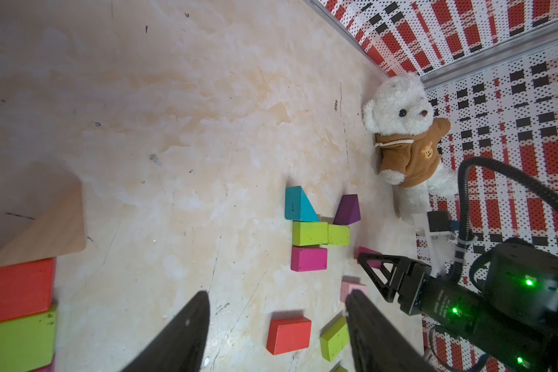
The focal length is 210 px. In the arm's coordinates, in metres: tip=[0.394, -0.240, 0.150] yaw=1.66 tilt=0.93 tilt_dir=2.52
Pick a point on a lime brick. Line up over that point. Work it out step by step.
Lime brick: pixel (310, 233)
Where the gripper would land: (182, 263)
Offset right in the image ≈ 0.163 m
Offset up in the image ≈ 0.023 m
Image right, in the arm's axes = (cos(yaw), sin(yaw)) = (cos(1.66), sin(1.66)) = (-0.089, 0.996)
Image up, in the arm's axes = (-sin(yaw), cos(yaw)) = (-0.996, -0.089)
Move = offset right · image right + offset up · image up = 0.163 · (-0.089, 0.996) + 0.023 · (-0.996, -0.089) = (-0.037, 0.160) m
New position = tip + move = (0.394, -0.240) + (-0.037, 0.160) = (0.357, -0.080) m
Length of the move = √((-0.037)² + 0.160²) = 0.164 m
Already lined up (within 0.02 m)? 0.164 ≥ 0.02, so no
